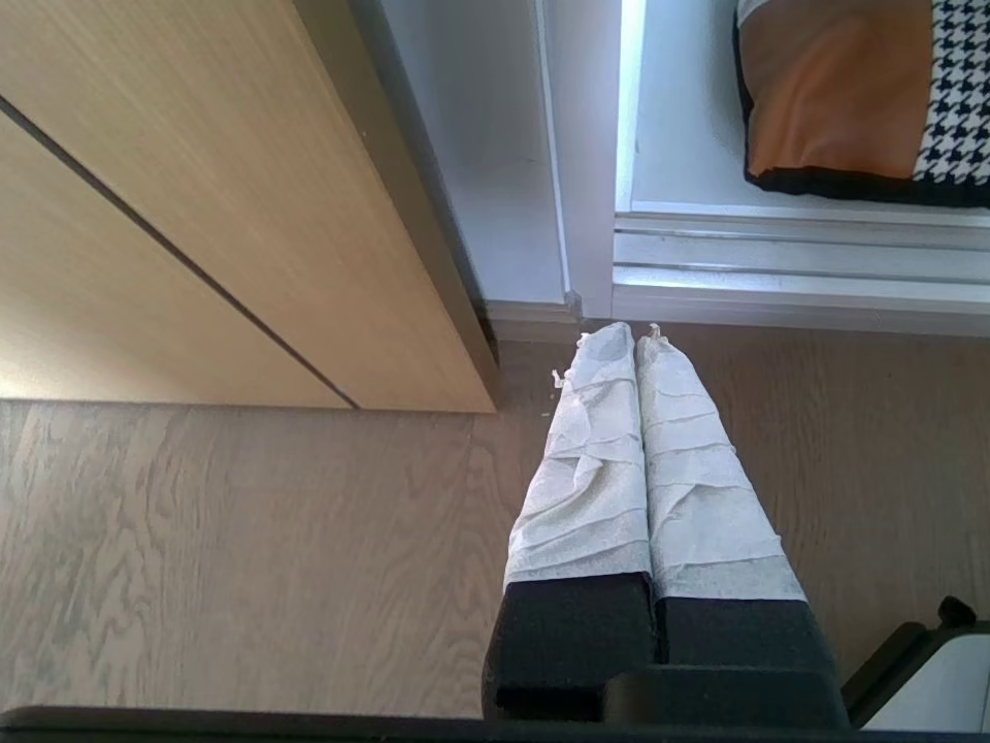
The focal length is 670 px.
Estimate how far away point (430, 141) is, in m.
0.481
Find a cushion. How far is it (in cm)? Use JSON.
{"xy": [927, 101], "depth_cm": 65.2}
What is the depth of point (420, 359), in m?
0.587
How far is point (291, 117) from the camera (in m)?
0.300
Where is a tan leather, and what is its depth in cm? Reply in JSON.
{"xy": [835, 53], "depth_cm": 65.5}
